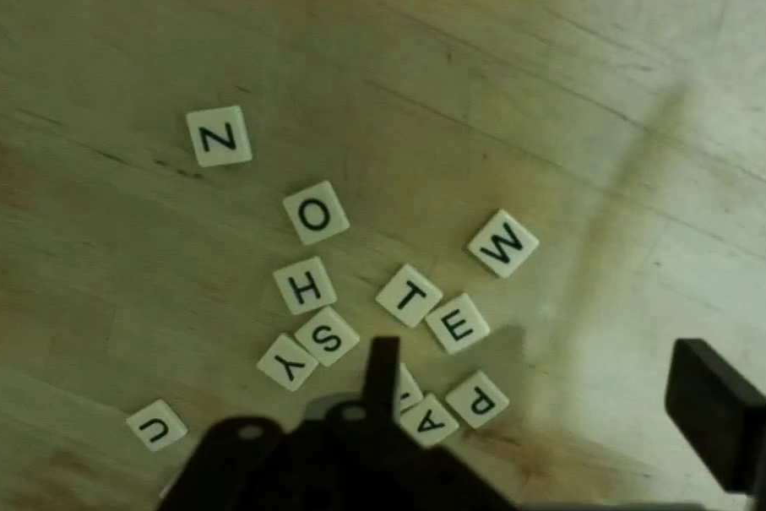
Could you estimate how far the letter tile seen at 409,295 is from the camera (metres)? 0.233
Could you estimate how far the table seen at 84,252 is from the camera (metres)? 0.237
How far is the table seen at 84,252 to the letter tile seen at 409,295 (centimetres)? 12.5
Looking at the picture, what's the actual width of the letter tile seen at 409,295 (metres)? 0.019
